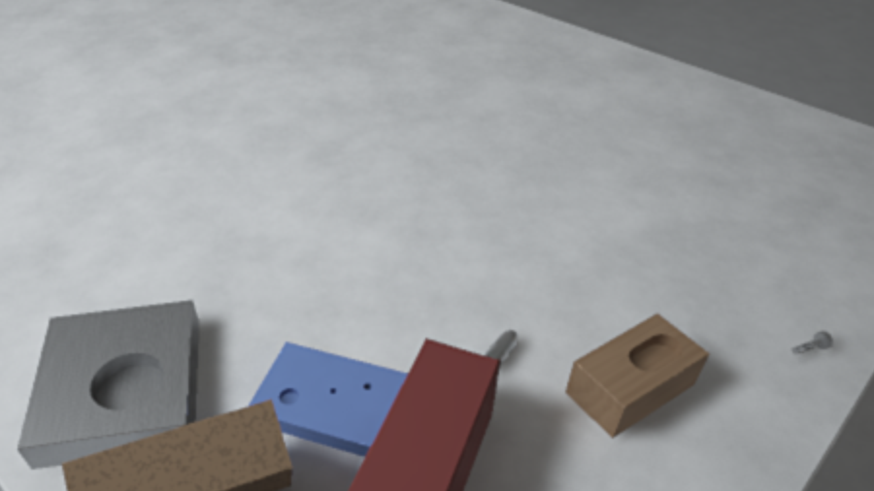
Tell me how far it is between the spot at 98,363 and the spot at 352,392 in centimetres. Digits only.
16

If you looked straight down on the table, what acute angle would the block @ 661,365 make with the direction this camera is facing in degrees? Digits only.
53

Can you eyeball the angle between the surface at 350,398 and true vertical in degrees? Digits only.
90

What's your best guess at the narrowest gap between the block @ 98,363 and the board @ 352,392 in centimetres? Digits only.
3

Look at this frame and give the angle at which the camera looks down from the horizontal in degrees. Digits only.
41

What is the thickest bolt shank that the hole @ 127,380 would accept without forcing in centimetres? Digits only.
5

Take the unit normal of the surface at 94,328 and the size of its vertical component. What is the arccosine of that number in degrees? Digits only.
0

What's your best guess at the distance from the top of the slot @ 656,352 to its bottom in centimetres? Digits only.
1

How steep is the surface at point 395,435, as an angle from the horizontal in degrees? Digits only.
0

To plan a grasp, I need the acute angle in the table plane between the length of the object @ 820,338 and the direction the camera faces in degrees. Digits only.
63

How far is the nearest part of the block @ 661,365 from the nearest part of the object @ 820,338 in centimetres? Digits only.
8

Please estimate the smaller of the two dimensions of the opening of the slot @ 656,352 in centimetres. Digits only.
2

